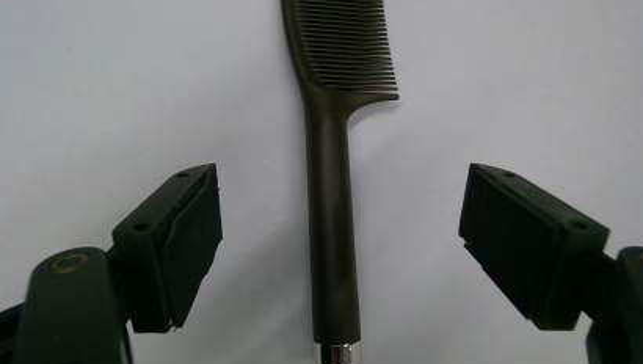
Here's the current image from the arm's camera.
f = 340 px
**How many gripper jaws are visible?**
Two

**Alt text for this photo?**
A dark comb with a long handle lies on a pale surface between two black gripper jaws.

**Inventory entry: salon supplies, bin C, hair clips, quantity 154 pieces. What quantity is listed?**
The listed quantity is 154 pieces.

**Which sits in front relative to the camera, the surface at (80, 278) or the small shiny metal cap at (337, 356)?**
the surface at (80, 278)

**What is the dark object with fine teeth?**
A comb

